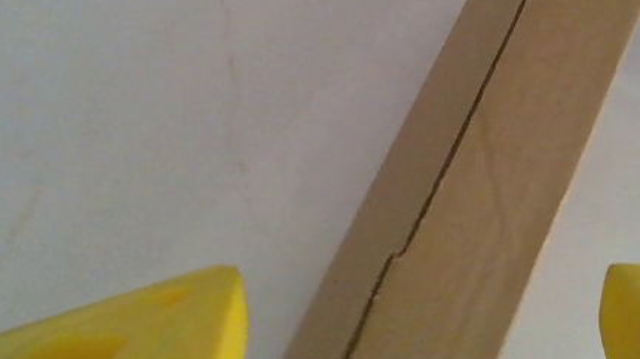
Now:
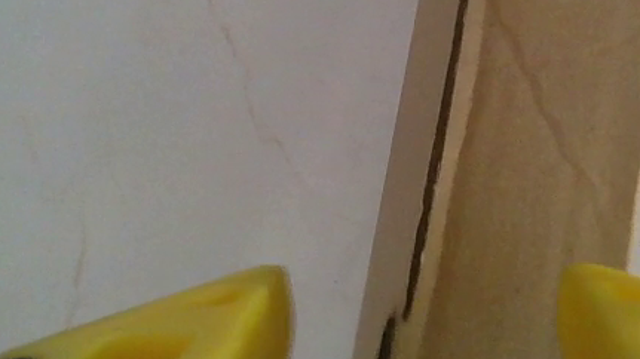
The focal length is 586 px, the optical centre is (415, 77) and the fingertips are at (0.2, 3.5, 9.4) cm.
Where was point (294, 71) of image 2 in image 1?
[276, 111]
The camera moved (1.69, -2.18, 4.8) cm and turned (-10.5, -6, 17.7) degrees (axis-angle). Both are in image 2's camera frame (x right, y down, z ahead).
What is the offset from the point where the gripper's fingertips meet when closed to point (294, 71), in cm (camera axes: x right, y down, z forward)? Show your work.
In image 1: (276, 111)
Lens distortion: small
Without the rotation = (276, 111) rotated by (10.5, 6, -17.7) degrees = (339, 36)
Shift in x = 339 - 294 = 45 px
Pixels from centre = 339 - 415 = -76 px
Depth = (focal length * move right - pixels from centre * move ahead) / shift = (586 * 1.69 - (-76) * 4.8) / 45 = (990.34 - (-364.8)) / 45 = 1355.14 / 45 = 30.1 cm
Right of the camera = (x - centre x) * depth / focal length = (294 - 415) * 30.1 / 586 = -6.2 cm
Down from the camera = (y - centre y) * depth / focal length = (71 - 77) * 30.1 / 586 = -0.3 cm
From the fingertips = (right, down, depth) - fingertips = (-6.2, -0.3, 30.1) - (0.2, 3.5, 9.4) = (-6.4, -3.8, 20.7) cm
Between the fingers? no
